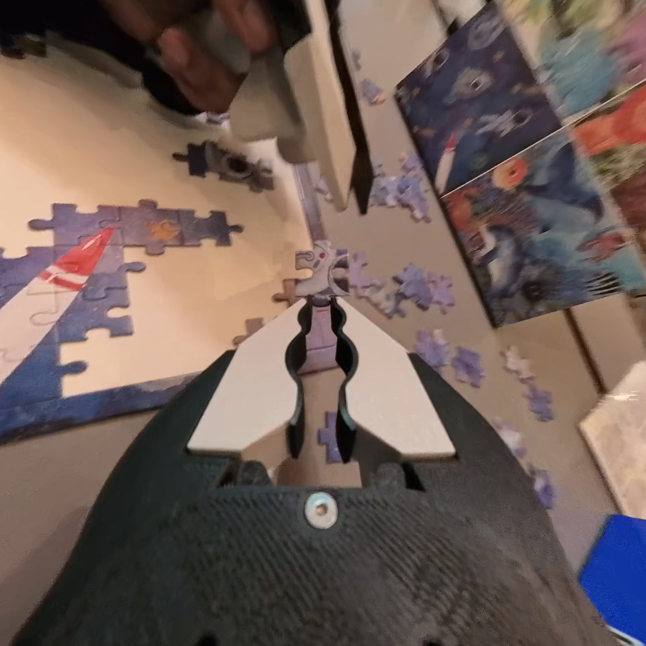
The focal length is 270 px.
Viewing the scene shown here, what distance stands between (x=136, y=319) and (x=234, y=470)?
0.133 m

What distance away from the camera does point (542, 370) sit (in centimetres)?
29.1

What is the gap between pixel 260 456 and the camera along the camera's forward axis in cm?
6.6

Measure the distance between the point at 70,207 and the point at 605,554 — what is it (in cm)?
48.1

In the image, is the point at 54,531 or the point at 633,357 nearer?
the point at 54,531

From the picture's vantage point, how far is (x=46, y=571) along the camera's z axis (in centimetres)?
11.7

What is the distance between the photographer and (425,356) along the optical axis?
233 millimetres

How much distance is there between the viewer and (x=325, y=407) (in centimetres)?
18.6

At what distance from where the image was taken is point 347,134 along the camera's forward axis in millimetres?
126

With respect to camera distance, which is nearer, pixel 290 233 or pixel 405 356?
pixel 405 356

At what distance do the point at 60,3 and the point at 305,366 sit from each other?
0.849ft

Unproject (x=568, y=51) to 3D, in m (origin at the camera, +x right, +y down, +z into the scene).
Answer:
(0.214, -0.236, 0.236)

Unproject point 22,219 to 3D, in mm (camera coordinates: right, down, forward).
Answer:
(-163, -56, 147)

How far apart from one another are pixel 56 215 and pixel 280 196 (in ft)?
0.460

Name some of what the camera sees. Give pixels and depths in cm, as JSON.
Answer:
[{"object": "cream puzzle board", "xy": [105, 157], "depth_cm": 17.3}]

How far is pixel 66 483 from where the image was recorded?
126 mm

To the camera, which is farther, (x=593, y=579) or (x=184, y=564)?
(x=593, y=579)

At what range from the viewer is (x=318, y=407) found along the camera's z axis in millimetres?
184
